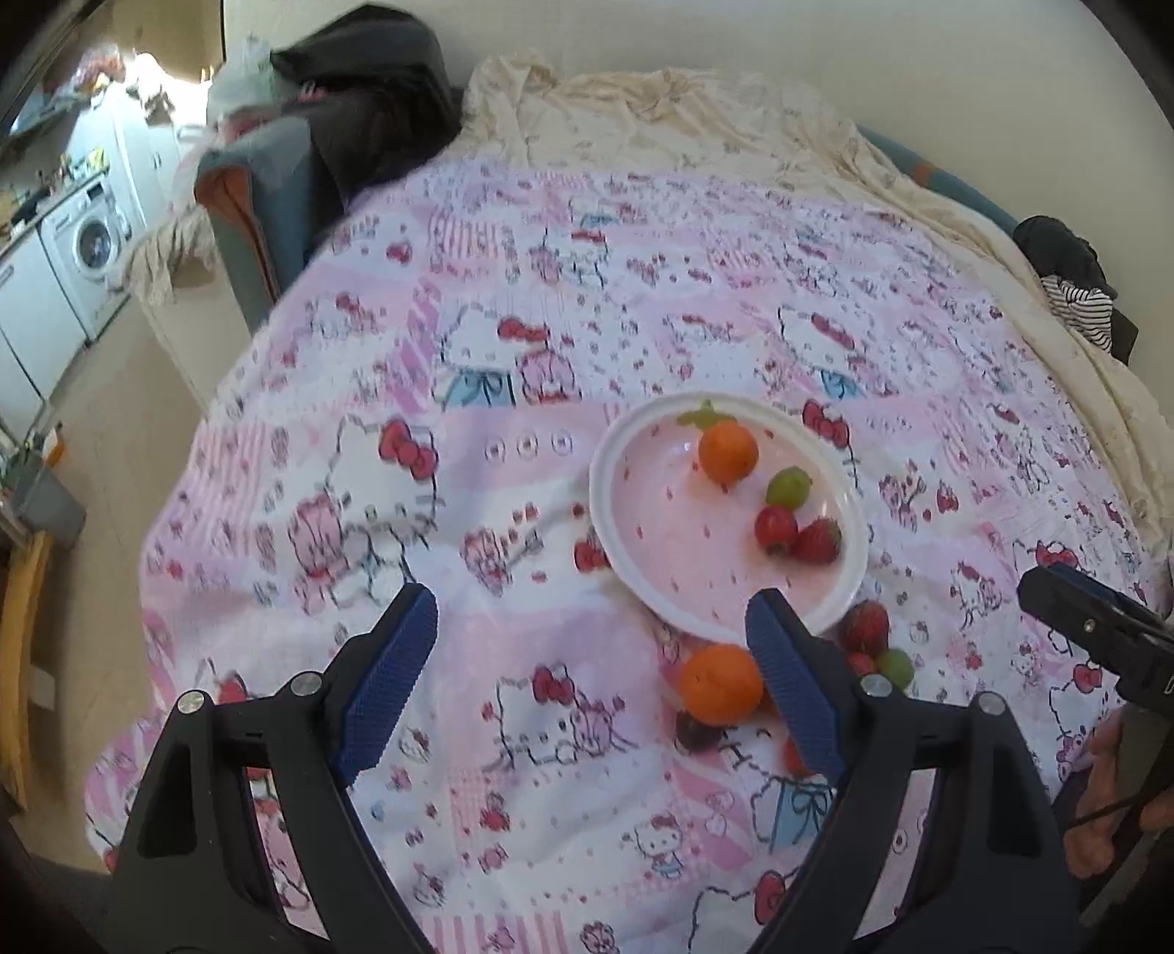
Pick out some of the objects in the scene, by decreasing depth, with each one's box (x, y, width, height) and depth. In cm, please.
1. green round fruit: [765, 466, 47, 45], 29.5 cm
2. orange fruit: [698, 420, 61, 65], 29.3 cm
3. pink plate: [589, 393, 278, 252], 28.7 cm
4. red round fruit: [754, 506, 44, 48], 27.3 cm
5. red strawberry: [790, 517, 52, 47], 26.5 cm
6. red strawberry: [841, 600, 49, 58], 22.9 cm
7. red round fruit: [847, 652, 31, 25], 21.4 cm
8. green round fruit: [876, 649, 38, 42], 21.2 cm
9. dark purple fruit: [675, 710, 48, 44], 20.6 cm
10. orange fruit: [677, 644, 88, 83], 19.3 cm
11. red round fruit: [783, 736, 31, 43], 18.5 cm

